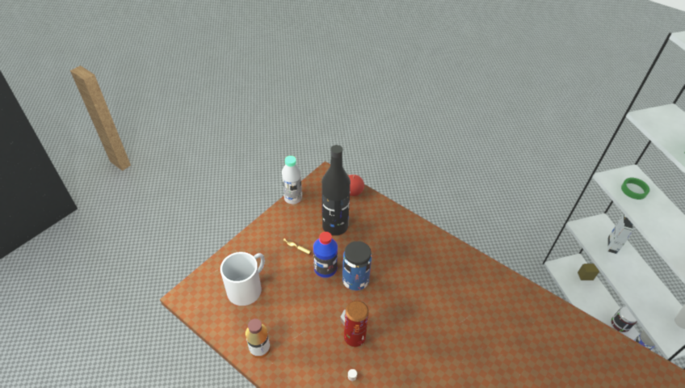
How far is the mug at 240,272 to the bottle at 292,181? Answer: 0.30 m
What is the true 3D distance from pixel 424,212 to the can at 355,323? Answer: 1.66 m
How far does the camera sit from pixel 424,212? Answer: 2.74 m
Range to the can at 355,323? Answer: 1.14 m
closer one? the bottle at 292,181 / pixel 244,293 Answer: pixel 244,293
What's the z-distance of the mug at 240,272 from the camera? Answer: 1.33 m
